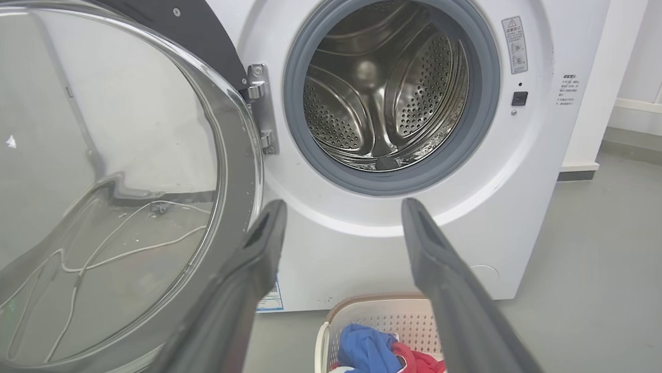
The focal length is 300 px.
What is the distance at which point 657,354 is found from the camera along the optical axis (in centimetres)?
52.7

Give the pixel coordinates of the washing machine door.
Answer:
(84, 192)

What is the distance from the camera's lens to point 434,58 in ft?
2.492

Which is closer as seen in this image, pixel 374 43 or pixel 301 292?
pixel 301 292

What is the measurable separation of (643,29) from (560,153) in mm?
1498

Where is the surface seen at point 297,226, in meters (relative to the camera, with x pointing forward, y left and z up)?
(0.560, 0.063, -0.075)

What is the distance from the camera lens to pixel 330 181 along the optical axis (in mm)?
540

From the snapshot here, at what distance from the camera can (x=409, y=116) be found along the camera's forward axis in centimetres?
84.1

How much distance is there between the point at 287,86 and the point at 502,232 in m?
0.484

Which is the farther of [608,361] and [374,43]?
[374,43]

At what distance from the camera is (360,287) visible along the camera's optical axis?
63.2 cm

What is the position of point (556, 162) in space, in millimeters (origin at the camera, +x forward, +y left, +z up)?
(489, -394, 42)

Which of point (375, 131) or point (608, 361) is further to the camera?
point (375, 131)

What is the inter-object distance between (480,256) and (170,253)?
0.556 metres

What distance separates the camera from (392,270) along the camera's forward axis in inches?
23.96

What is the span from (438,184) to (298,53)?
32.9cm

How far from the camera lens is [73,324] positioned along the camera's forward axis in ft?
0.828

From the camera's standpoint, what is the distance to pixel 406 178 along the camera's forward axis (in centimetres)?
53.6
